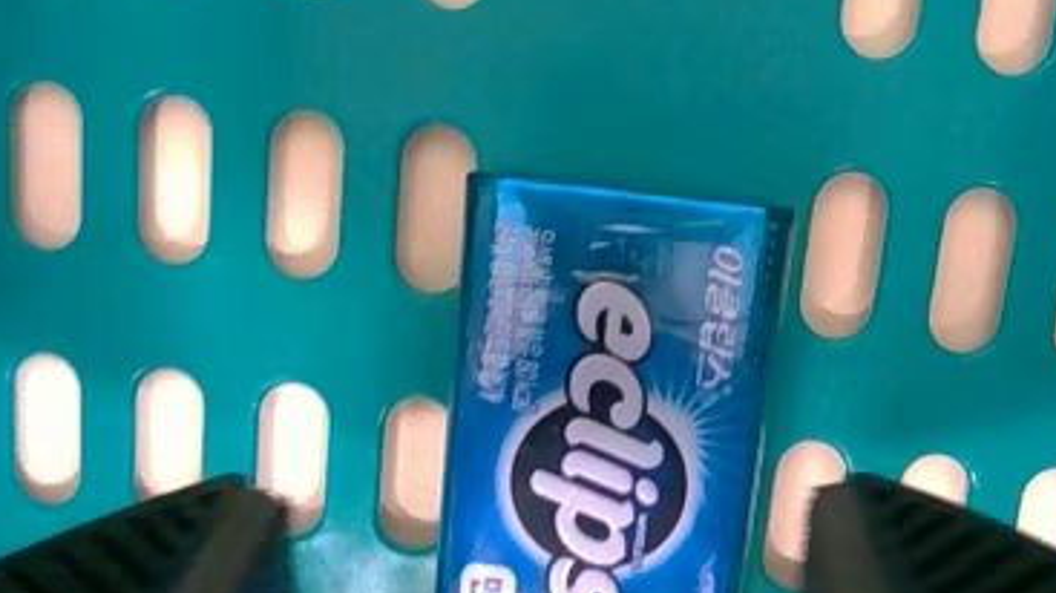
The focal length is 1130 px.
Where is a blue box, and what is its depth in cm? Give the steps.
Location: (617, 309)
Edge pixels: (447, 471), (750, 501)
Apparent span = √((750 − 447)² + (501 − 471)²) = 304 px
Real span ≈ 3.8 cm
Depth = focal length × real span ÷ apparent span = 1130 × 3.8 ÷ 304 = 14.1 cm
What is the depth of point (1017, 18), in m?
0.148
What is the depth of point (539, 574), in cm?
14.3
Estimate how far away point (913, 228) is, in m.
0.154
